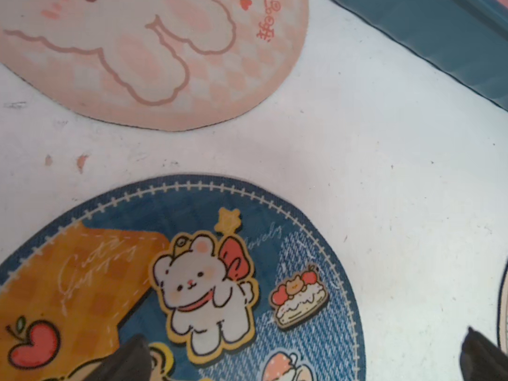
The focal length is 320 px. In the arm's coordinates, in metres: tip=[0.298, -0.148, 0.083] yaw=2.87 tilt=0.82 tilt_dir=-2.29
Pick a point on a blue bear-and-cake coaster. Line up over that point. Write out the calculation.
Blue bear-and-cake coaster: pixel (191, 286)
Spot straight below the gripper: (242, 316)
Gap right in the picture ≈ -0.025 m
Gap up in the picture ≈ 0.014 m
Picture right, in the arm's axes = (cos(yaw), sin(yaw)) = (cos(2.87), sin(2.87)) = (-0.963, 0.268)
Picture up, in the arm's axes = (-sin(yaw), cos(yaw)) = (-0.268, -0.963)
Move = gap right · picture right + gap up · picture up = -0.025 · (-0.963, 0.268) + 0.014 · (-0.268, -0.963) = (0.020, -0.020) m
Goal = tip + move = (0.298, -0.148) + (0.020, -0.020) = (0.318, -0.168) m
Length of the move = √(0.020² + (-0.020)²) = 0.028 m
Already lined up (within 0.02 m)? 0.028 ≥ 0.02, so no
